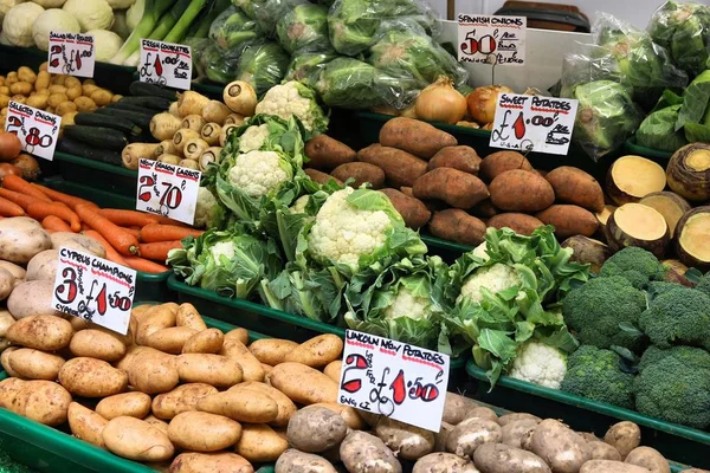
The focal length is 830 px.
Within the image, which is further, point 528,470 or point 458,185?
point 458,185

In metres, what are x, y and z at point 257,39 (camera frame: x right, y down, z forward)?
(-0.45, -0.91, 3.88)

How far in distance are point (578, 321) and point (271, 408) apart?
911 mm

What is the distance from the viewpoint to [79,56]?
4.03 metres

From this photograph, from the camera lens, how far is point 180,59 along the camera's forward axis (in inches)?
148

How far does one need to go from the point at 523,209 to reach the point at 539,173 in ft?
0.53

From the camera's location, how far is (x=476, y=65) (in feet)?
12.2

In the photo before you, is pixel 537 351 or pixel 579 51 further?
pixel 579 51

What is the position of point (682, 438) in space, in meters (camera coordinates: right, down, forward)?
(0.78, 0.48, 1.98)

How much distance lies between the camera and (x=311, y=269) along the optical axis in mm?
2607

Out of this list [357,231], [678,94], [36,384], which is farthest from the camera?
[678,94]

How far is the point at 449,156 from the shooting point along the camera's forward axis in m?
2.96

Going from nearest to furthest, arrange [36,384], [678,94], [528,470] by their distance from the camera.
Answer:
1. [528,470]
2. [36,384]
3. [678,94]

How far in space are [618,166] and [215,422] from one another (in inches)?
68.9

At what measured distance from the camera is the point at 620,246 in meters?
2.63

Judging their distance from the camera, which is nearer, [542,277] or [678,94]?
[542,277]

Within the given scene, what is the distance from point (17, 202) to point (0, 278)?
98 cm

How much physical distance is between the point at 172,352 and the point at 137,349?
0.33ft

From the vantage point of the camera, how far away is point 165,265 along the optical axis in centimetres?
306

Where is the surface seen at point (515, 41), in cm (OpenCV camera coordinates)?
(64, -78, 333)

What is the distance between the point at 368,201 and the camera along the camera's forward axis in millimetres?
2578

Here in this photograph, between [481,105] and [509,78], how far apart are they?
16.1 inches

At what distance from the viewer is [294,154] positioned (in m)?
3.12
